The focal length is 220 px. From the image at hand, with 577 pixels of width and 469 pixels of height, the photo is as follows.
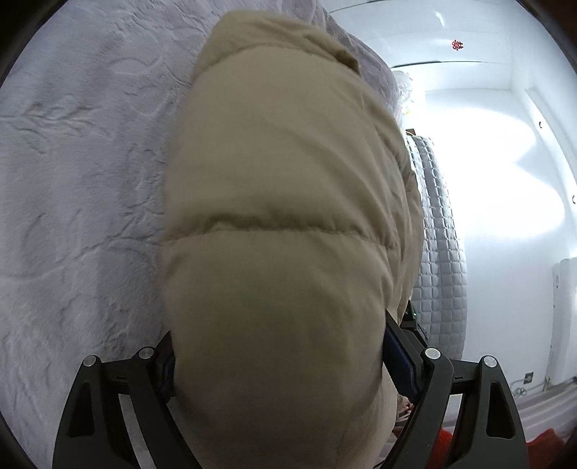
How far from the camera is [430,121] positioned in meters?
1.50

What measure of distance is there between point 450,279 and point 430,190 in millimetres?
578

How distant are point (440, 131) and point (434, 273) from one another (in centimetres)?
129.3

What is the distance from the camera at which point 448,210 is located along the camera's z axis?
3.745 feet

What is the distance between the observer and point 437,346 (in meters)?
1.03

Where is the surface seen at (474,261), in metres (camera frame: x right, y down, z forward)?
(1.226, 0.104, 1.093)

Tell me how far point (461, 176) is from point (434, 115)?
2.429 feet

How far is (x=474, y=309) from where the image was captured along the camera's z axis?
101.7 centimetres

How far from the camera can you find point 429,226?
1.17 meters

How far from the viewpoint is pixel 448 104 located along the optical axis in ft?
4.72

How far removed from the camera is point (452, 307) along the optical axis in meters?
1.03

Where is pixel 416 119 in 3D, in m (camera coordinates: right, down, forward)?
(1.180, -1.173, 1.574)

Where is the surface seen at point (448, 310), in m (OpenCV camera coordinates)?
(0.950, 0.383, 1.039)

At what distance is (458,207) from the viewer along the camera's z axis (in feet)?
4.02

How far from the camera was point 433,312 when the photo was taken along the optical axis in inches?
42.11

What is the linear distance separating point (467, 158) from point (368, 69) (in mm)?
1440
